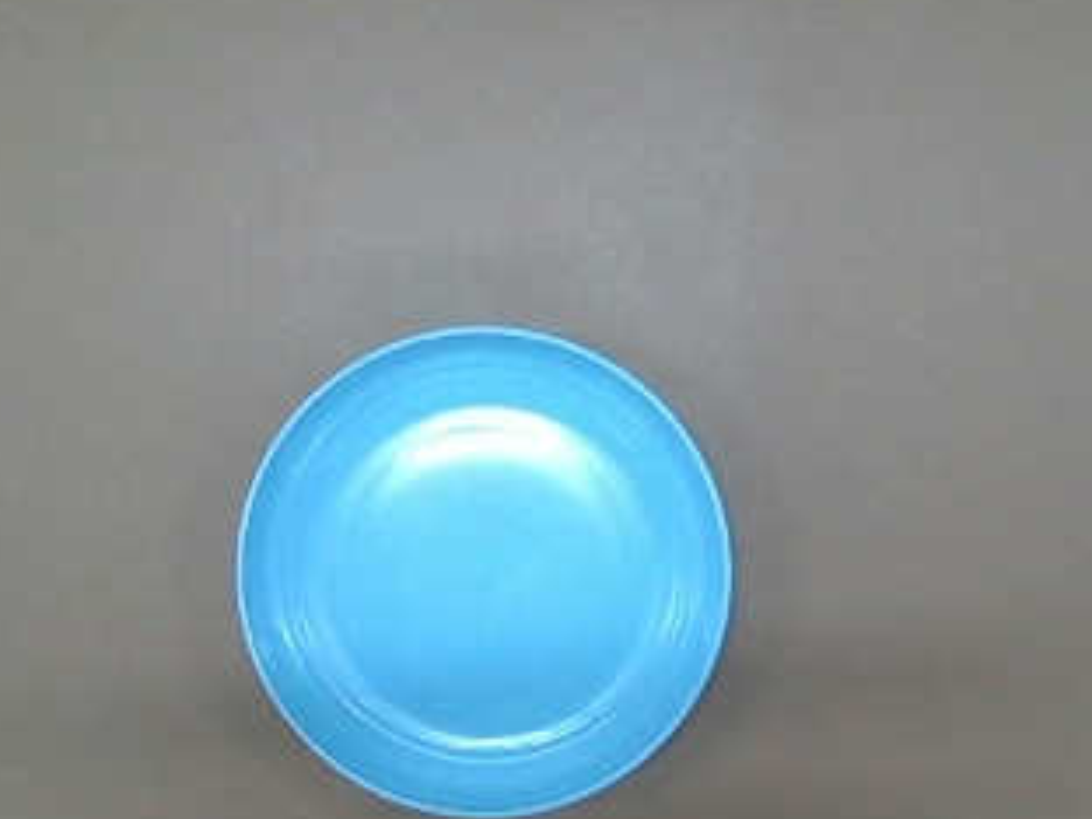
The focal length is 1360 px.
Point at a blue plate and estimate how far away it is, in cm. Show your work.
Pixel: (481, 568)
Edge pixels: (236, 572), (733, 572)
Apparent size = 733 - 236 = 497 px
Actual size ~ 19.9 cm
Distance = focal length * actual size / apparent size = 1360 * 19.9 / 497 = 54.5 cm
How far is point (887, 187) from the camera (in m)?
0.553
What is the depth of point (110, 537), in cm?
56.8
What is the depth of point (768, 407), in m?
0.561
